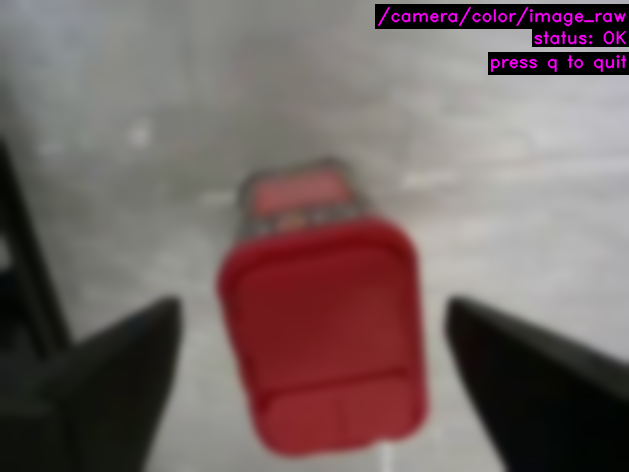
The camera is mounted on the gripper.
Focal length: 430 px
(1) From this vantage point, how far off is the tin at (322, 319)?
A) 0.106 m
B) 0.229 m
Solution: A
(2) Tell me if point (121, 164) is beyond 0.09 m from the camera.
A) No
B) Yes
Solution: B
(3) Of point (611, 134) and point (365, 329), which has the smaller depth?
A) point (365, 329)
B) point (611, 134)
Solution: A
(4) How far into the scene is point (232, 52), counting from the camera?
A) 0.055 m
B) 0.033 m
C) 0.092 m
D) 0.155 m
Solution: D
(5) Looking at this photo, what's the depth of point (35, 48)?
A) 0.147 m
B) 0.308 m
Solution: A
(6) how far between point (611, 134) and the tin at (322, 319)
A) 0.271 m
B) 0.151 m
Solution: B
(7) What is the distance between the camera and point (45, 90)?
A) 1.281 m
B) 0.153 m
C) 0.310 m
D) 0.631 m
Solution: B
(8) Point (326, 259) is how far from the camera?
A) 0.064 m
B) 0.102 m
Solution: B
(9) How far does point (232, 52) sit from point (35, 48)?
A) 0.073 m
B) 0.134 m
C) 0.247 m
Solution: A
